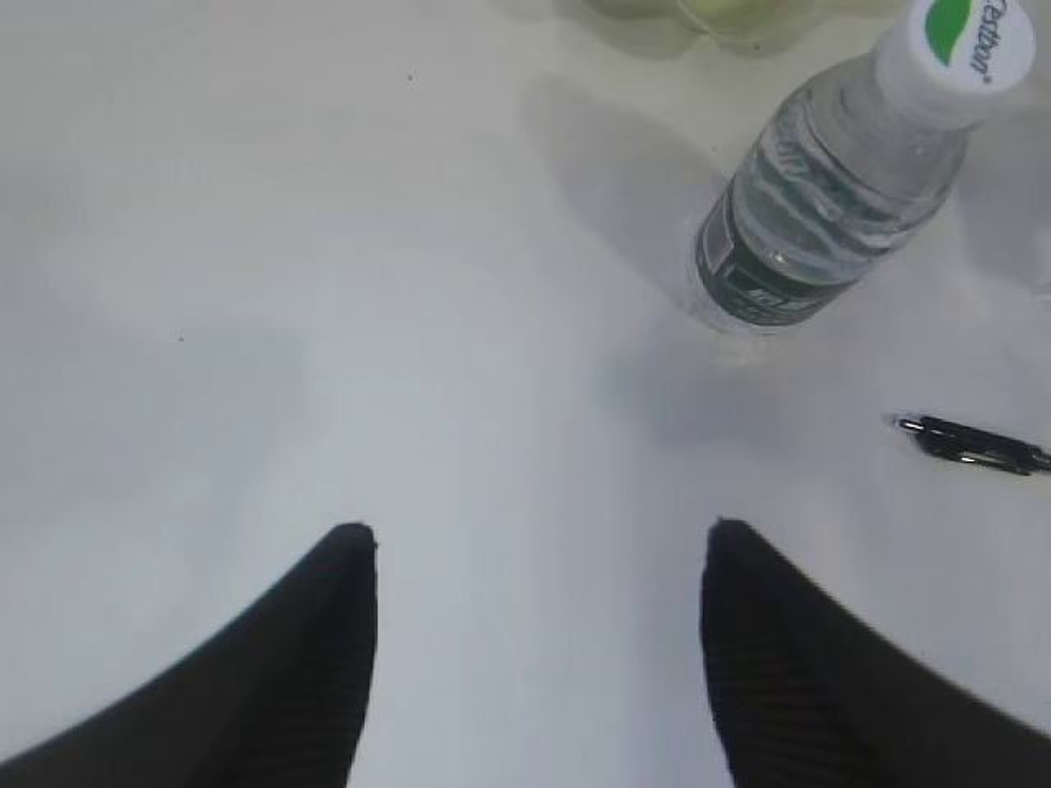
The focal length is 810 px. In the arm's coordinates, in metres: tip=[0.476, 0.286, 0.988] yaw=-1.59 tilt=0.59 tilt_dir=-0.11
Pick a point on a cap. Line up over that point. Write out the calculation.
Cap: at (954, 56)
Where the gripper would land: (500, 559)
Gap right in the picture ~ 0.100 m
Gap up in the picture ~ 0.118 m
Picture right, in the arm's axes = (cos(yaw), sin(yaw)) = (cos(-1.59), sin(-1.59)) = (-0.019, -1.000)
Picture up, in the arm's axes = (-sin(yaw), cos(yaw)) = (1.000, -0.019)
Move = gap right * picture right + gap up * picture up = 0.100 * (-0.019, -1.000) + 0.118 * (1.000, -0.019) = (0.116, -0.102) m
Goal = tip + move = (0.476, 0.286) + (0.116, -0.102) = (0.592, 0.184) m
Distance to move = sqrt(0.116**2 + (-0.102)**2) = 0.154 m
Lined up to begin with (within 0.02 m)? 0.154 >= 0.02, so no
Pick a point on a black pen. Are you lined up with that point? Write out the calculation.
Black pen: at (950, 442)
Where the gripper would land: (500, 559)
Gap right in the picture ~ 0.189 m
Gap up in the picture ~ 0.051 m
Picture right, in the arm's axes = (cos(yaw), sin(yaw)) = (cos(-1.59), sin(-1.59)) = (-0.019, -1.000)
Picture up, in the arm's axes = (-sin(yaw), cos(yaw)) = (1.000, -0.019)
Move = gap right * picture right + gap up * picture up = 0.189 * (-0.019, -1.000) + 0.051 * (1.000, -0.019) = (0.047, -0.190) m
Goal = tip + move = (0.476, 0.286) + (0.047, -0.190) = (0.523, 0.096) m
Distance to move = sqrt(0.047**2 + (-0.190)**2) = 0.196 m
Lined up (within 0.02 m)? 0.196 >= 0.02, so no
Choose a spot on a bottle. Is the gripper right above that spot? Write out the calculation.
Bottle: at (856, 163)
Where the gripper would land: (500, 559)
Gap right in the picture ~ 0.095 m
Gap up in the picture ~ 0.111 m
Picture right, in the arm's axes = (cos(yaw), sin(yaw)) = (cos(-1.59), sin(-1.59)) = (-0.019, -1.000)
Picture up, in the arm's axes = (-sin(yaw), cos(yaw)) = (1.000, -0.019)
Move = gap right * picture right + gap up * picture up = 0.095 * (-0.019, -1.000) + 0.111 * (1.000, -0.019) = (0.109, -0.097) m
Goal = tip + move = (0.476, 0.286) + (0.109, -0.097) = (0.585, 0.189) m
Distance to move = sqrt(0.109**2 + (-0.097)**2) = 0.146 m
Lined up (within 0.02 m)? 0.146 >= 0.02, so no
